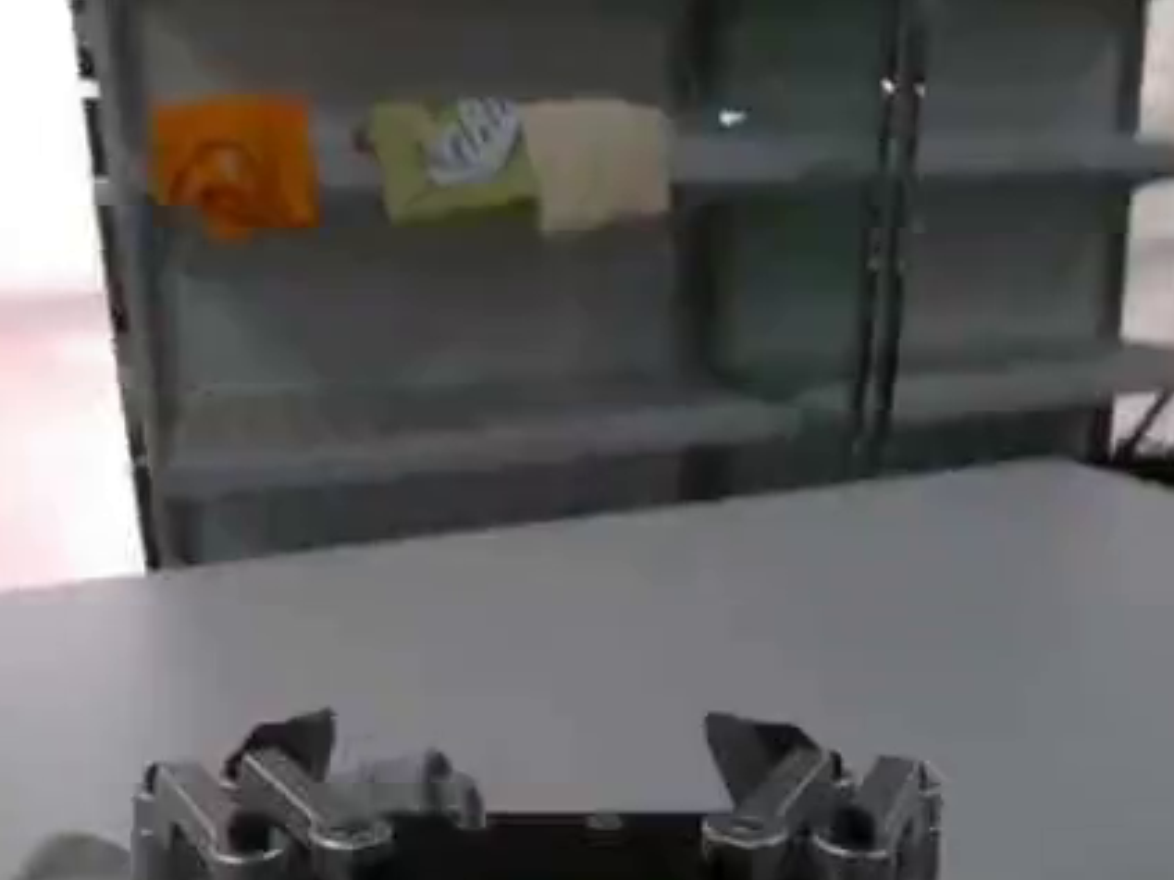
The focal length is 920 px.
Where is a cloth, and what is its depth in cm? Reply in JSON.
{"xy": [231, 154], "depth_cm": 104.1}
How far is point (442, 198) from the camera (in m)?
1.115
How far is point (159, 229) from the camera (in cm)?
139.8
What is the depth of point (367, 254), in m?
1.490
